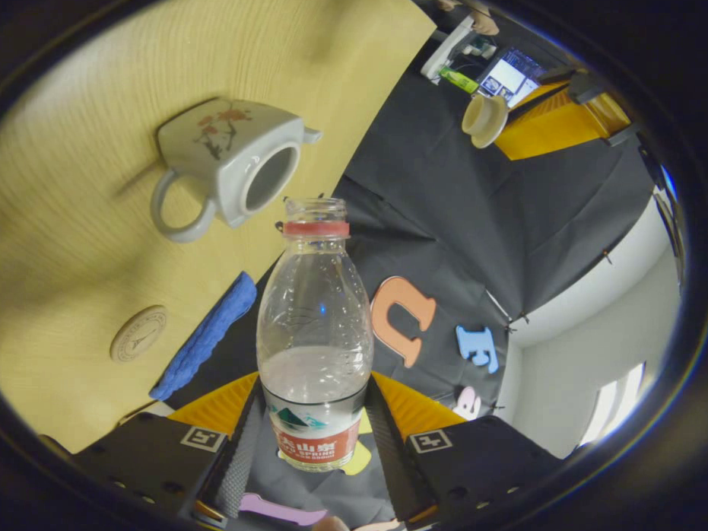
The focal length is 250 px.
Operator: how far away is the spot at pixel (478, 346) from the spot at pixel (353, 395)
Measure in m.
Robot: Roughly 0.965m in a straight line.
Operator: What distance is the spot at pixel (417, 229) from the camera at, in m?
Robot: 0.895m, roughly.
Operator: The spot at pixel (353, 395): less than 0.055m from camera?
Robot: no
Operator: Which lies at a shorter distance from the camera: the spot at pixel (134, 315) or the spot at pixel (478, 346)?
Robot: Looks like the spot at pixel (134, 315).
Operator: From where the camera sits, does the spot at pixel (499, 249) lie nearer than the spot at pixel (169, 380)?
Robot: no
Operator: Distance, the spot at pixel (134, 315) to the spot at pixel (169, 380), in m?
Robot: 0.246m
